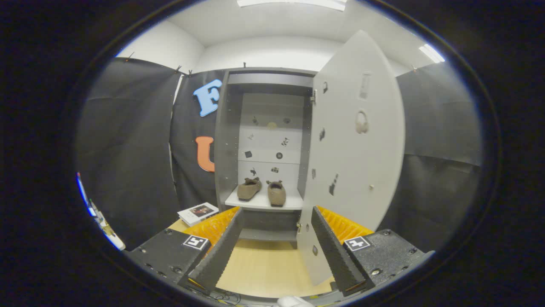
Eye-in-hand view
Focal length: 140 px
Q1. Work out how far the tall grey shoe cabinet at <223, 140> is from the camera's viewpoint.
A1. about 52.9 cm

Q2. From the camera's point of view, is pixel <246, 158> or pixel <175, 97> farther away?
A2. pixel <175, 97>

Q3. Let me know how far beyond pixel <282, 79> the book at <198, 212> sits along the viewing direction.
A3. about 19.5 cm

Q4. How much farther from the camera is pixel <265, 198> than pixel <342, 207>?
A4. about 36.9 cm

Q5. please estimate depth for pixel <261, 223>
A5. about 66.7 cm

Q6. So how far away from us is pixel <248, 149> in this picture?
A6. about 74.3 cm

Q7. Give an estimate of the distance between pixel <282, 79> and the tall grey shoe cabinet at <223, 140>.
A7. about 37.9 cm

